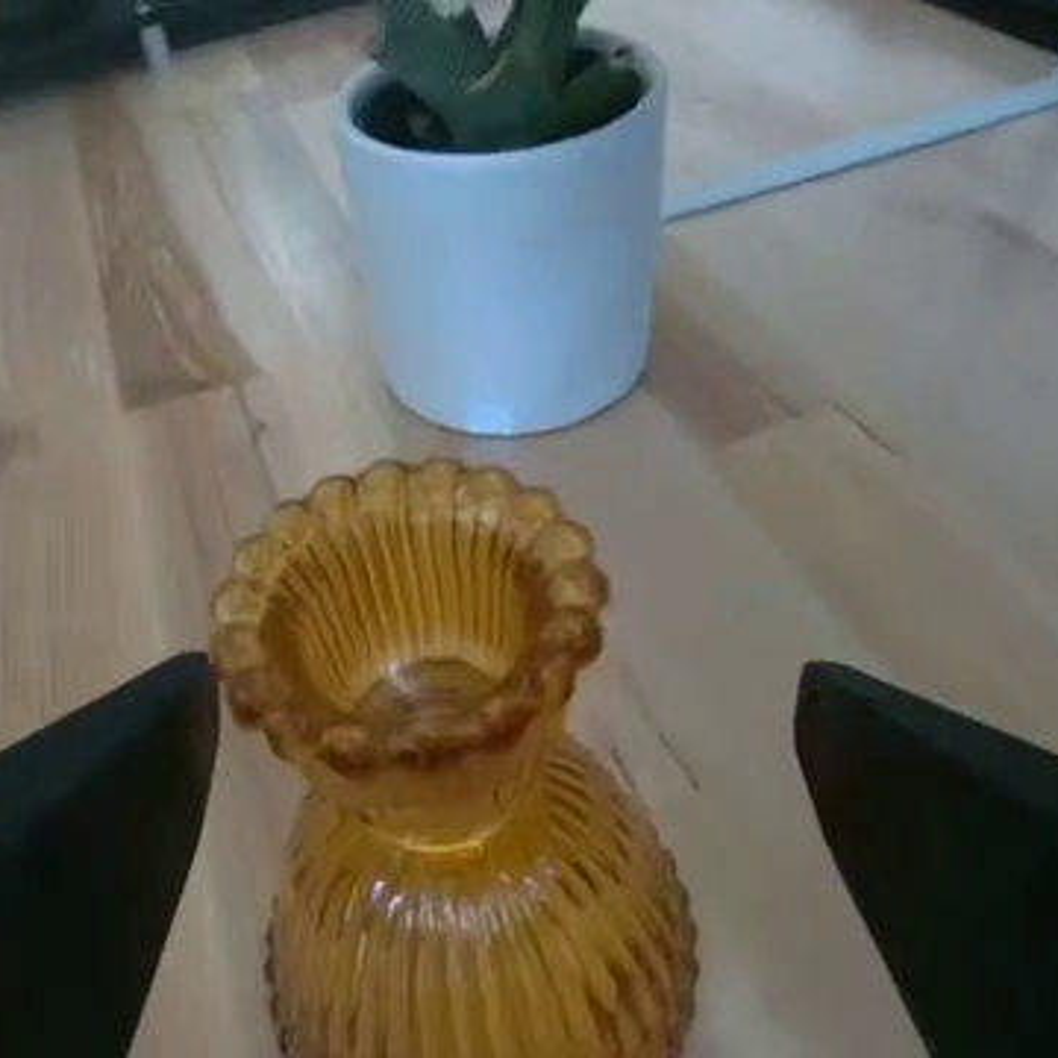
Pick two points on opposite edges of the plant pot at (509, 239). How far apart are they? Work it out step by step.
Real size ≈ 7.0 cm
Edge pixels: (360, 263), (659, 215)
Apparent size = sqrt((659 - 360)^2 + (263 - 215)^2) = 303 px
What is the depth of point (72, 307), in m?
0.312
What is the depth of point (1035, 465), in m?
0.212
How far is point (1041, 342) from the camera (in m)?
0.240
